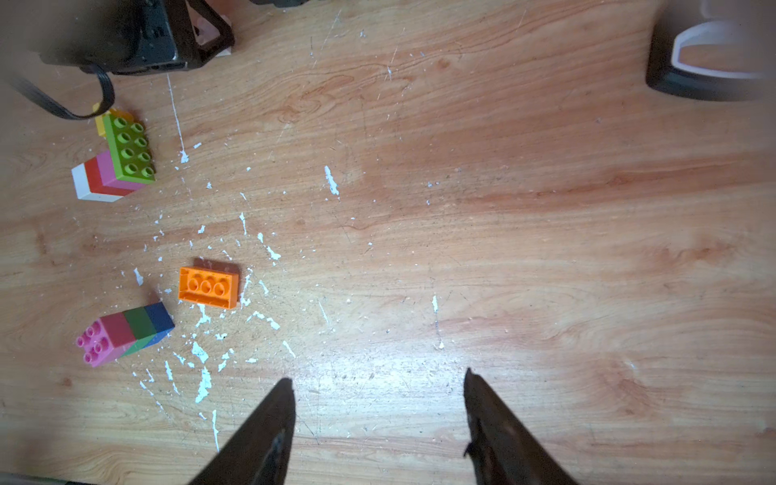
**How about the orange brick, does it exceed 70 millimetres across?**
No

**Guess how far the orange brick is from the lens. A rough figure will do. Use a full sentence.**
The estimated depth of the orange brick from the camera is 280 millimetres.

